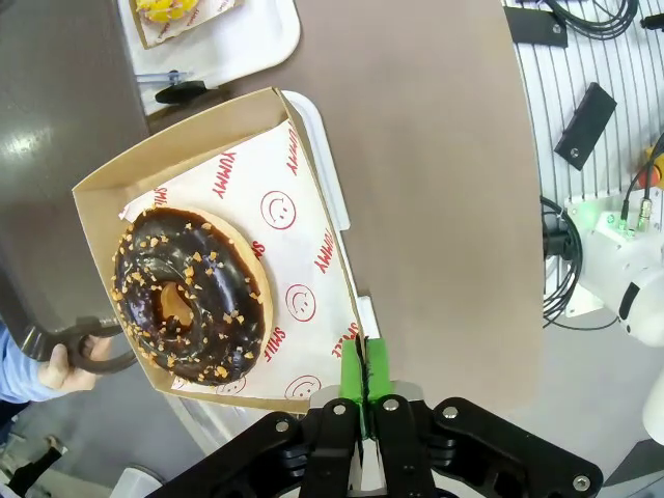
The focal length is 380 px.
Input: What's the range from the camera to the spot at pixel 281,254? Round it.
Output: The camera is 17 centimeters from the spot at pixel 281,254.
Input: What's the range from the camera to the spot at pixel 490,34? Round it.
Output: The camera is 38 centimeters from the spot at pixel 490,34.
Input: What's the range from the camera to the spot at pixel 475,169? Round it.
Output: The camera is 45 centimeters from the spot at pixel 475,169.
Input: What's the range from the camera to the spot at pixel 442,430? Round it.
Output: The camera is 9 centimeters from the spot at pixel 442,430.
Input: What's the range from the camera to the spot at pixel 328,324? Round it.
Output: The camera is 17 centimeters from the spot at pixel 328,324.
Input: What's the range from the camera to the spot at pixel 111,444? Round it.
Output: The camera is 195 centimeters from the spot at pixel 111,444.
